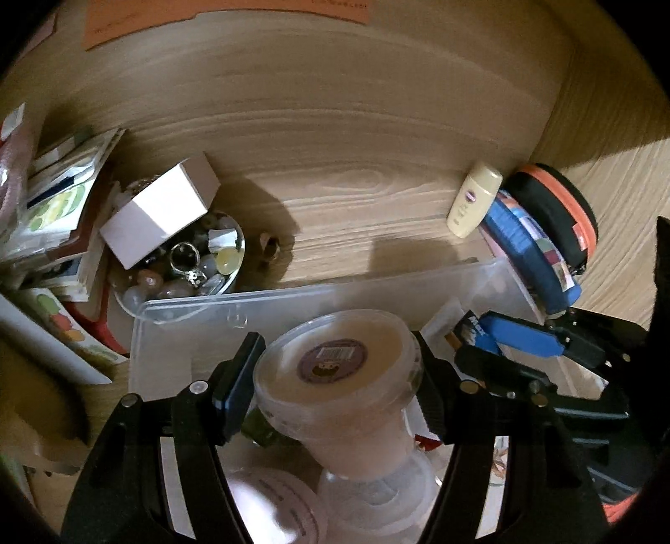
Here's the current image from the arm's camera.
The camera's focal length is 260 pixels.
the point at (225,72) depth estimate: 12.5 centimetres.
Distance (the point at (225,72), the point at (447,338)): 22.3 centimetres.
camera range to the point at (542,327): 11.3 centimetres.
the point at (399,218) depth: 30.7 centimetres.
distance camera to the point at (447,338): 13.4 centimetres.
